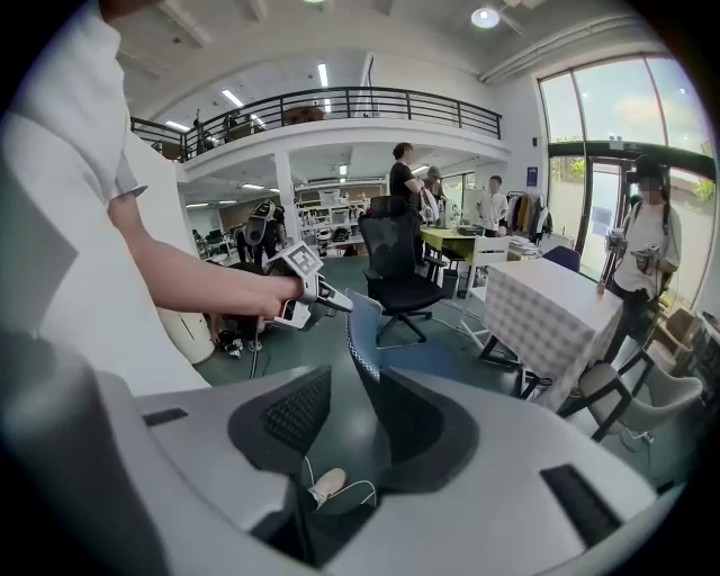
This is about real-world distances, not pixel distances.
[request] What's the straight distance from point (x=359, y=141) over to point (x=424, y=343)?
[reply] ~3530 mm
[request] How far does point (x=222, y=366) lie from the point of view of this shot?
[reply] ~1179 mm
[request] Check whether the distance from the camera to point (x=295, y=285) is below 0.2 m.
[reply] no
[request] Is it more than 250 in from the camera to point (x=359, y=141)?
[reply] no
